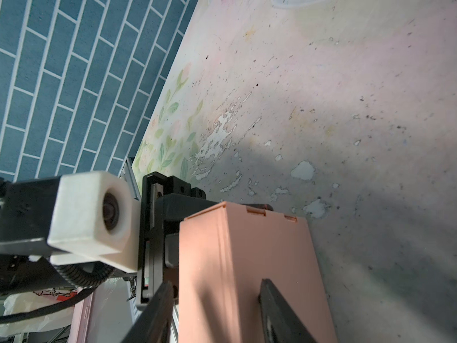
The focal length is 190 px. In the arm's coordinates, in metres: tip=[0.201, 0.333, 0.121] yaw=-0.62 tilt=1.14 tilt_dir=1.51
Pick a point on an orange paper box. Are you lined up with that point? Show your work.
Orange paper box: pixel (245, 267)
Where the gripper would land if lowered vertically: (221, 289)
Error right in the picture ≈ 0.010 m
Error up in the picture ≈ 0.010 m
Picture right, in the arm's axes = (cos(yaw), sin(yaw)) = (cos(-0.62), sin(-0.62)) = (0.814, -0.581)
Picture up, in the arm's axes = (-sin(yaw), cos(yaw)) = (0.581, 0.814)
Move = error right · picture right + error up · picture up = 0.010 · (0.814, -0.581) + 0.010 · (0.581, 0.814) = (0.014, 0.002) m
Goal = tip + move = (0.201, 0.333) + (0.014, 0.002) = (0.215, 0.335) m
Length of the move = √(0.014² + 0.002²) = 0.014 m
Lined up (within 0.02 m)? 0.014 < 0.02, so yes
